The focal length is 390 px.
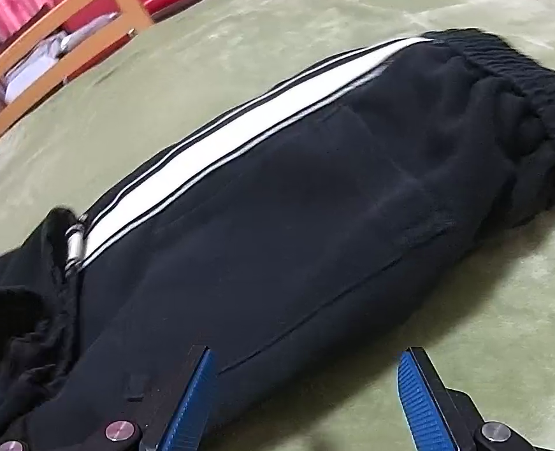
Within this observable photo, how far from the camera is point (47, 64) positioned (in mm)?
1691

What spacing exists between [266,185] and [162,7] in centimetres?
181.8

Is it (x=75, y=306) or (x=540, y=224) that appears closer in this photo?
(x=540, y=224)

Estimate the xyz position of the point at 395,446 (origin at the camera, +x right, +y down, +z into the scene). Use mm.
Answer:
(48, 92, 140)

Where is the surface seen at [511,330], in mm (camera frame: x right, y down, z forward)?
(105, 46, 149)

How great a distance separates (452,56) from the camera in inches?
7.96

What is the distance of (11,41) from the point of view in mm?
1883

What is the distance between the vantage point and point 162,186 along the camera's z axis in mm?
299

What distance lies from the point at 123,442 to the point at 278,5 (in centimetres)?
75.4

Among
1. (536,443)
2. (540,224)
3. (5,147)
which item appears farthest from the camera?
(5,147)

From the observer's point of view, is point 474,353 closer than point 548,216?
Yes

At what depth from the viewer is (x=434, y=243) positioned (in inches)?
5.73

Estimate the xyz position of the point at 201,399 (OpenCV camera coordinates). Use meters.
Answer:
(-0.021, 0.046, 0.096)

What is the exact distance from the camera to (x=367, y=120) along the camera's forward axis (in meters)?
0.220

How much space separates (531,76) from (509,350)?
0.473ft

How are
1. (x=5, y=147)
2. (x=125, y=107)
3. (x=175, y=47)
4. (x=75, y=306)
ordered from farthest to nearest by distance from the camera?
1. (x=5, y=147)
2. (x=175, y=47)
3. (x=125, y=107)
4. (x=75, y=306)

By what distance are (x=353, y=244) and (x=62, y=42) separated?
2.199 meters

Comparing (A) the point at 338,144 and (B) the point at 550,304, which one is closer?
(B) the point at 550,304

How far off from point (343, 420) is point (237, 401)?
1.89 inches

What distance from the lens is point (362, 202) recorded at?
0.615 feet

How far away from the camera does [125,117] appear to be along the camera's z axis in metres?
0.581

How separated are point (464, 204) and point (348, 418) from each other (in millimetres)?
106

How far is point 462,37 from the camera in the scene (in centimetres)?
21.7
